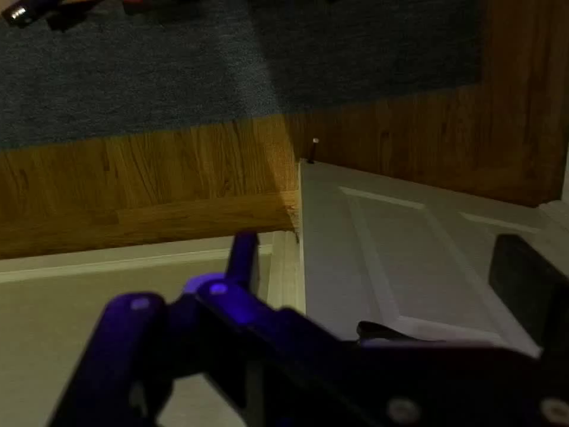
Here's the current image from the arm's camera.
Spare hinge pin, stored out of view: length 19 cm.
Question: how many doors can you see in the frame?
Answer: one

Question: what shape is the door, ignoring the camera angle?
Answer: flat rectangle

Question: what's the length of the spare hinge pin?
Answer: 19 cm

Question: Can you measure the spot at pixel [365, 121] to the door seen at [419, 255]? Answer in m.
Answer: Roughly 0.59m.

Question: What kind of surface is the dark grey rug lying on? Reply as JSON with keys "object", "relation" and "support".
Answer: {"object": "dark grey rug", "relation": "on", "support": "wood floor"}

